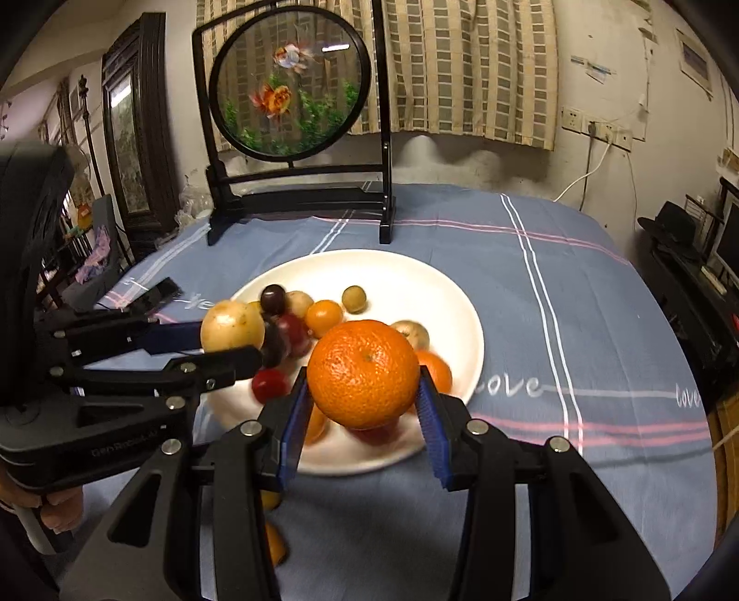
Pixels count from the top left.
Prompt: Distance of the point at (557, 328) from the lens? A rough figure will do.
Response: Looks like 25cm.

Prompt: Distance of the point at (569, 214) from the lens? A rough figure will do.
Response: Looks like 46cm.

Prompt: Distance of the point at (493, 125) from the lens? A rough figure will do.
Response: Looks like 69cm.

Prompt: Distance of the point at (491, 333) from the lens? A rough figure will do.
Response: Looks like 26cm.

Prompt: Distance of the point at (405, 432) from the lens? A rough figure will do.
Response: Looks like 18cm.

